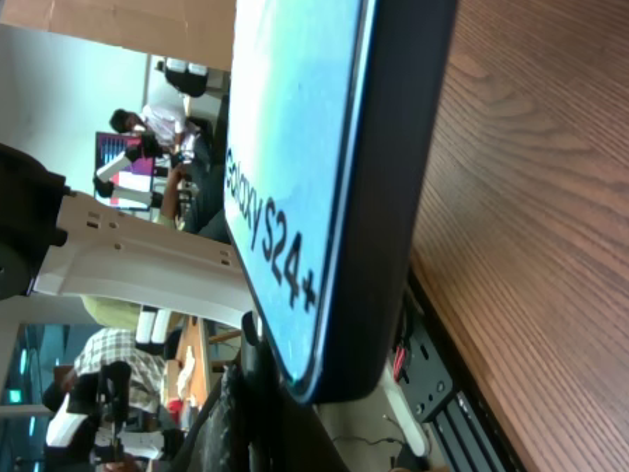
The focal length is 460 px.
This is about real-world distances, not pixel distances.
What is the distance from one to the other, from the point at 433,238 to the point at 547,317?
0.150 metres

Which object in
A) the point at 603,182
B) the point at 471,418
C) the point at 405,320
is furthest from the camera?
the point at 405,320

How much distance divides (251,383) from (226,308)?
0.282m

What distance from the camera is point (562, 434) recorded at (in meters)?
0.331

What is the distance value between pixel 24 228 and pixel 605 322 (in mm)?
379

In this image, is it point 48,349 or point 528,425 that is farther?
point 48,349

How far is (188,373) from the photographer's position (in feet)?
5.897

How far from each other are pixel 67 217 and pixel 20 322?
5.512 m

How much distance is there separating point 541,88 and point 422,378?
0.266 metres

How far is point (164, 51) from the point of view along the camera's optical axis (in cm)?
76.9

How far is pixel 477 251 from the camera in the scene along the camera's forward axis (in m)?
0.423

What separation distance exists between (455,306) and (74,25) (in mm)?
717

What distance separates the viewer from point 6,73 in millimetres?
3653

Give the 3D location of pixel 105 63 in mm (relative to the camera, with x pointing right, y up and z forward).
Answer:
(-1819, 1504, 3796)

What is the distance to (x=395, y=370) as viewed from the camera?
0.460m

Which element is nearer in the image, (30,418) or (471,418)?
(471,418)

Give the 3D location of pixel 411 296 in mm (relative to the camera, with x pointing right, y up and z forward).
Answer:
(94, -60, 460)

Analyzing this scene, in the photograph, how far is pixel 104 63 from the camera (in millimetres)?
3793

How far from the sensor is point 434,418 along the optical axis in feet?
1.395

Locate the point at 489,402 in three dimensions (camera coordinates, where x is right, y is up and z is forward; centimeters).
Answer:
(14.5, -13.9, 39.2)

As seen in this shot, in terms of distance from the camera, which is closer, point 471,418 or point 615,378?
point 615,378

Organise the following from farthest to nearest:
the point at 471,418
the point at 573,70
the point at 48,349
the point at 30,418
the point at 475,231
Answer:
the point at 48,349, the point at 30,418, the point at 475,231, the point at 471,418, the point at 573,70

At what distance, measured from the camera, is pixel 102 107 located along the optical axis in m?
3.948
